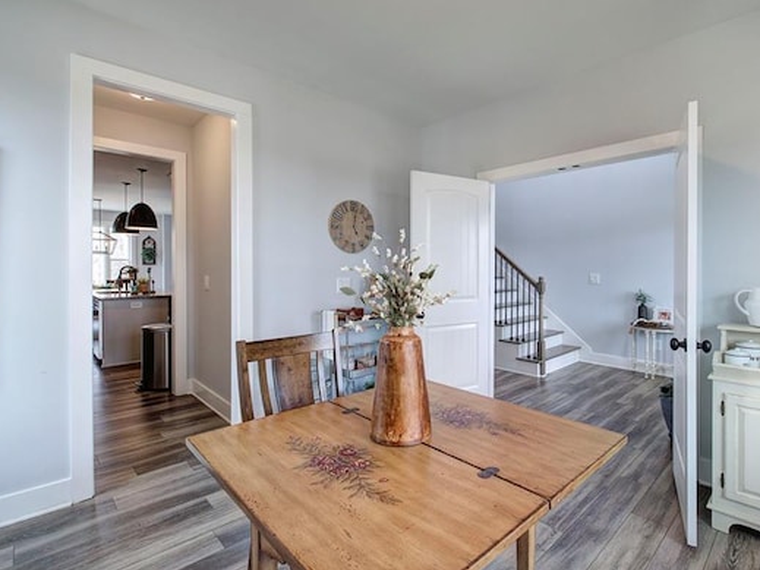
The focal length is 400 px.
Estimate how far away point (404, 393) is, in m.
1.309
